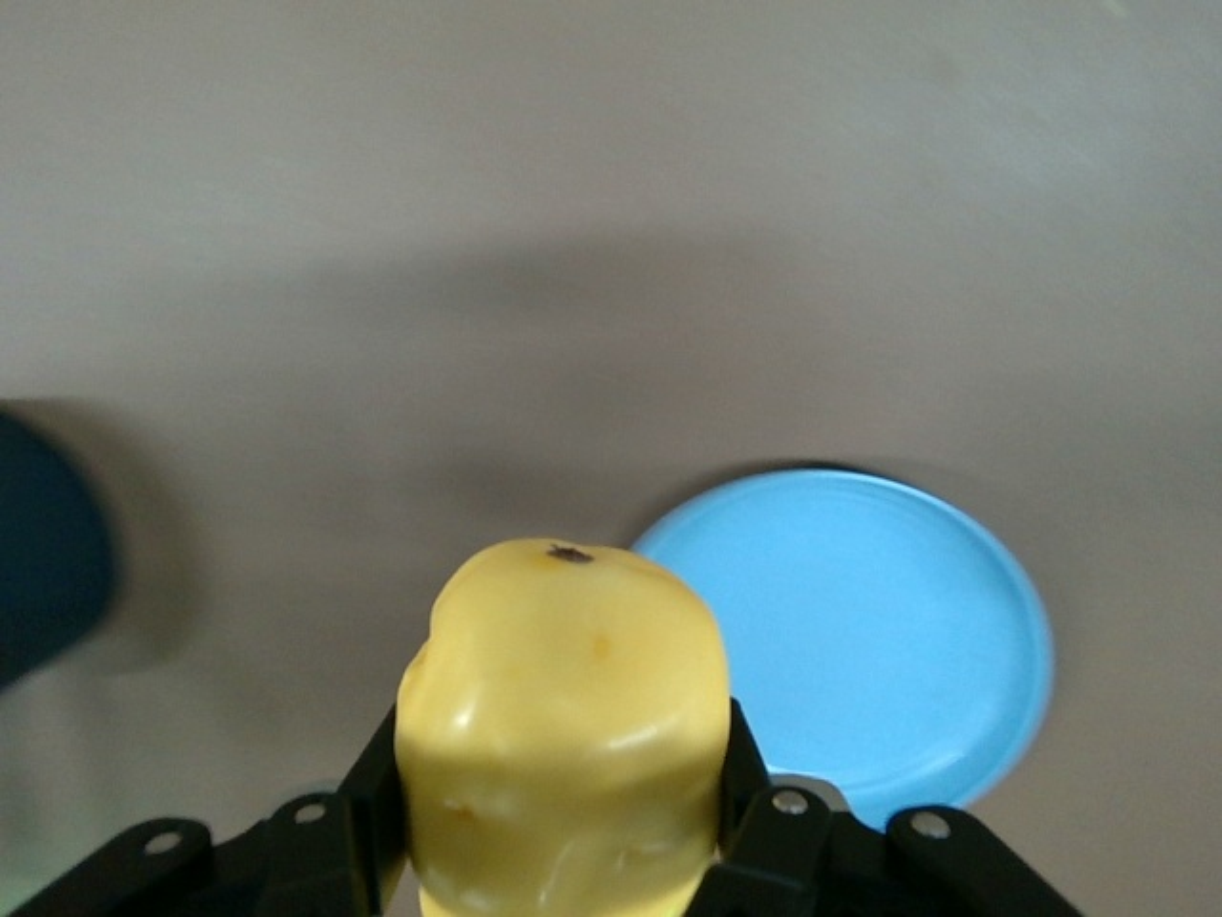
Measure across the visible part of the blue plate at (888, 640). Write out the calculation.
Actual size ≈ 18.6 cm
Opposite edges: (775, 472), (976, 797)
Size in the image = sqrt((976 - 775)^2 + (797 - 472)^2) = 382 px
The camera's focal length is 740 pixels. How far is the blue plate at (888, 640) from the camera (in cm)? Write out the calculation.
Distance = focal length * actual size / size in the image = 740 * 18.6 / 382 = 36.0 cm
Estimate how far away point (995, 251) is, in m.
0.294
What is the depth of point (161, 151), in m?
0.345
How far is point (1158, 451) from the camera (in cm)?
30.7
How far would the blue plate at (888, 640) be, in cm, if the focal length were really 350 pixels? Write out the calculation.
Distance = focal length * actual size / size in the image = 350 * 18.6 / 382 = 17.0 cm
